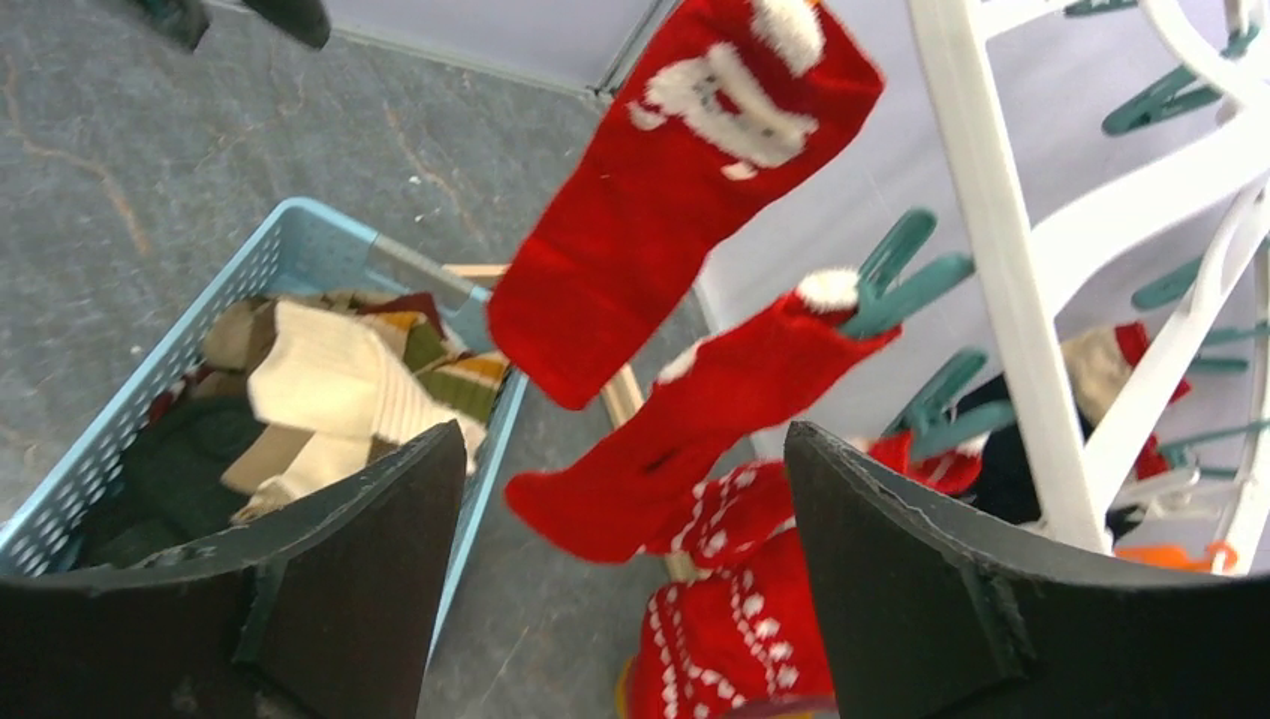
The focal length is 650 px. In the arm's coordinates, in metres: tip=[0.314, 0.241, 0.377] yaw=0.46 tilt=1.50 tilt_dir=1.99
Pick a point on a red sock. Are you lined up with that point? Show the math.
Red sock: pixel (752, 90)
Spot straight below the gripper: (318, 664)
Gap right in the image ≈ 0.038 m
Gap up in the image ≈ 0.139 m
Image right, in the arm's axes = (cos(yaw), sin(yaw)) = (cos(0.46), sin(0.46)) = (0.896, 0.444)
Image up, in the arm's axes = (-sin(yaw), cos(yaw)) = (-0.444, 0.896)
Move = gap right × image right + gap up × image up = 0.038 × (0.896, 0.444) + 0.139 × (-0.444, 0.896) = (-0.028, 0.141) m
New position = tip + move = (0.314, 0.241) + (-0.028, 0.141) = (0.286, 0.382) m
Distance to move = √((-0.028)² + 0.141²) = 0.144 m
Lined up (within 0.02 m)? 0.144 ≥ 0.02, so no
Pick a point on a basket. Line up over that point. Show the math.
Basket: pixel (310, 253)
Spot straight below the gripper: (318, 664)
Gap right in the image ≈ -0.086 m
Gap up in the image ≈ 0.273 m
Image right, in the arm's axes = (cos(yaw), sin(yaw)) = (cos(0.46), sin(0.46)) = (0.896, 0.444)
Image up, in the arm's axes = (-sin(yaw), cos(yaw)) = (-0.444, 0.896)
Move = gap right × image right + gap up × image up = -0.086 × (0.896, 0.444) + 0.273 × (-0.444, 0.896) = (-0.198, 0.206) m
New position = tip + move = (0.314, 0.241) + (-0.198, 0.206) = (0.116, 0.447) m
Distance to move = √((-0.198)² + 0.206²) = 0.286 m
Lined up before the move (within 0.02 m)? 0.286 ≥ 0.02, so no
